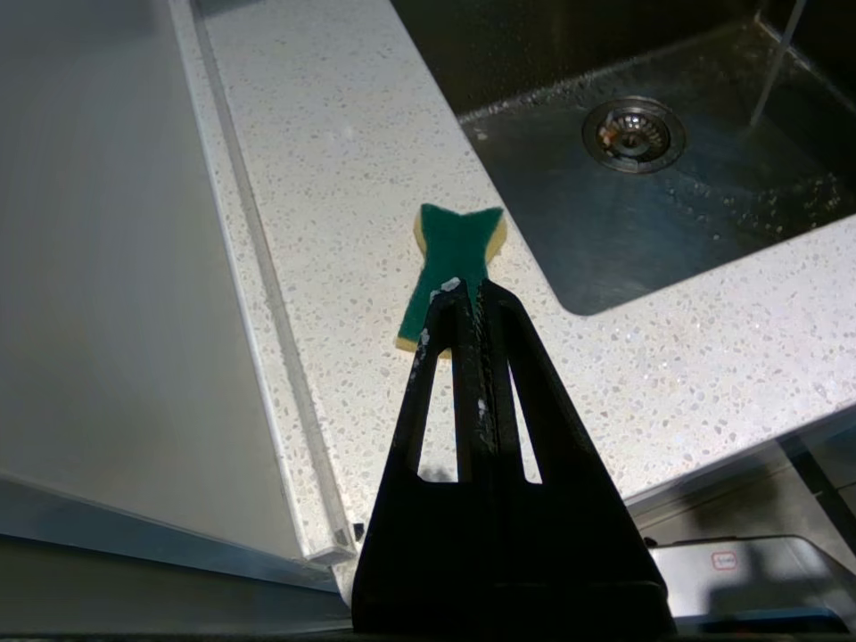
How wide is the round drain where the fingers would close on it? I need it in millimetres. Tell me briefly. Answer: The span of the round drain from edge to edge is 118 millimeters.
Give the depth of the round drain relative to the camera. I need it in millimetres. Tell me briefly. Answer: The round drain sits 693 millimeters from the camera.
